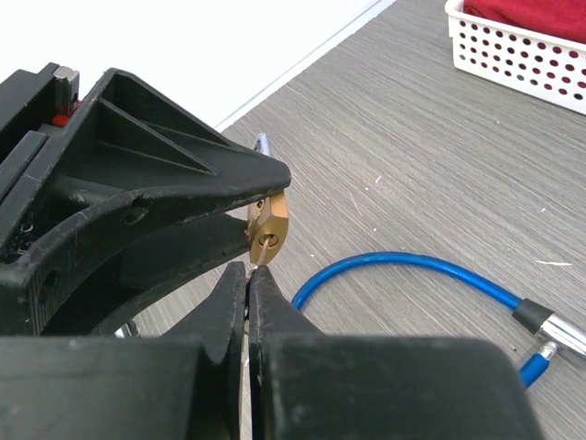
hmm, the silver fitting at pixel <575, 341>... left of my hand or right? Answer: Right.
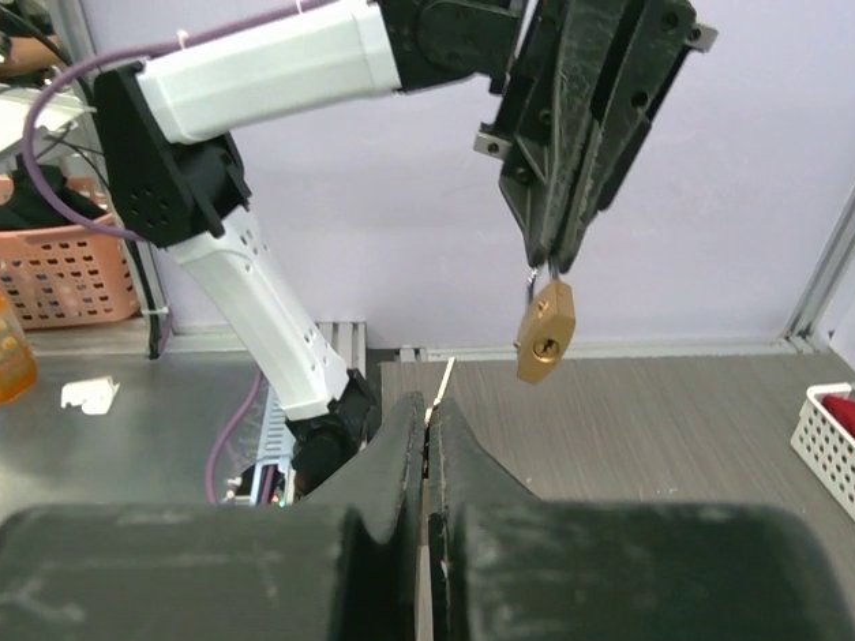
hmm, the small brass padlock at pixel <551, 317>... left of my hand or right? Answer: Right.
